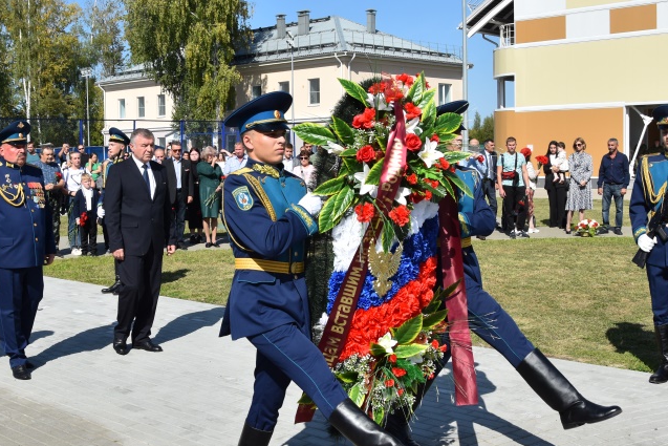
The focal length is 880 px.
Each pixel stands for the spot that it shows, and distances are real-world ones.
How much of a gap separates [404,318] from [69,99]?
6159 cm

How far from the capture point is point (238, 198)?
14.0 feet

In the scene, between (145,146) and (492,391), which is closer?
(492,391)

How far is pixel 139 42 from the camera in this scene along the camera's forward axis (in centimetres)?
4660

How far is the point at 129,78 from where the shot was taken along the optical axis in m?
62.5

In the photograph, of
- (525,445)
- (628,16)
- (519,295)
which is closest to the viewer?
(525,445)

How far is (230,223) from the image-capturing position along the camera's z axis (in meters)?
4.32

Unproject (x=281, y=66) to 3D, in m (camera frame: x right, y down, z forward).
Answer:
(-3.21, -9.54, 53.53)

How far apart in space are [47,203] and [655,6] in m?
34.2

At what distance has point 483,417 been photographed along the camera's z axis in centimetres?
612

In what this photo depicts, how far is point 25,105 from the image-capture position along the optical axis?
5589 cm

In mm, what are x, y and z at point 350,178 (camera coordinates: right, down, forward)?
(83, -222, 4435)

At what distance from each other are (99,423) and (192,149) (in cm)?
1219

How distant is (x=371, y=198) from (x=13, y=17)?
53.1m

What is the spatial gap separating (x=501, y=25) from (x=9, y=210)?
36959 millimetres

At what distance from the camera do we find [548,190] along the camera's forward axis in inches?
780

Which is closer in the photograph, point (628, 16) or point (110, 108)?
point (628, 16)

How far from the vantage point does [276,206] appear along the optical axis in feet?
14.2

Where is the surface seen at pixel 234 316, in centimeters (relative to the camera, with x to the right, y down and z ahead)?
(-51, 47, 445)

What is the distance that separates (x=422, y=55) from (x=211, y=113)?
1704 centimetres

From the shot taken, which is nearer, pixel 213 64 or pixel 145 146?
pixel 145 146

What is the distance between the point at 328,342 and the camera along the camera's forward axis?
4.59 metres

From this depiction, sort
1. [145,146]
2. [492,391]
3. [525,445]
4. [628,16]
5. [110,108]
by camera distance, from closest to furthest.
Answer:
[525,445]
[492,391]
[145,146]
[628,16]
[110,108]
